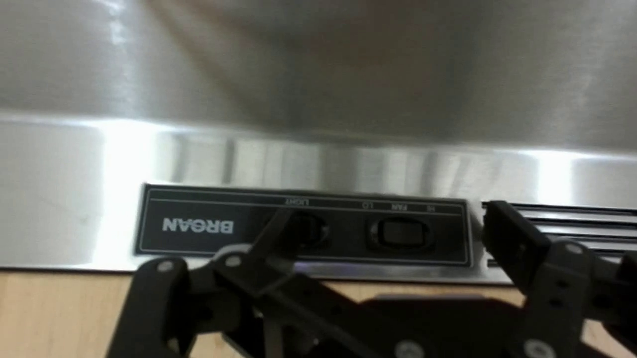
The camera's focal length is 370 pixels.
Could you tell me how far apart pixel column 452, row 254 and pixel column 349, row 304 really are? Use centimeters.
9.3 centimeters
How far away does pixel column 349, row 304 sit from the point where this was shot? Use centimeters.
8.5 centimeters
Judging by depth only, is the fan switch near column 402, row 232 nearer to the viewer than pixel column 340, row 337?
No
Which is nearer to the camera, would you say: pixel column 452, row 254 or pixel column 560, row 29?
Pixel column 560, row 29
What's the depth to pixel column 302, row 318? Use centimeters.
8.7 centimeters
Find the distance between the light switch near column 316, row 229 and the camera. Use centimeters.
15.9 centimeters
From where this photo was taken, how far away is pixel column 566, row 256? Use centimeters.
11.3 centimeters
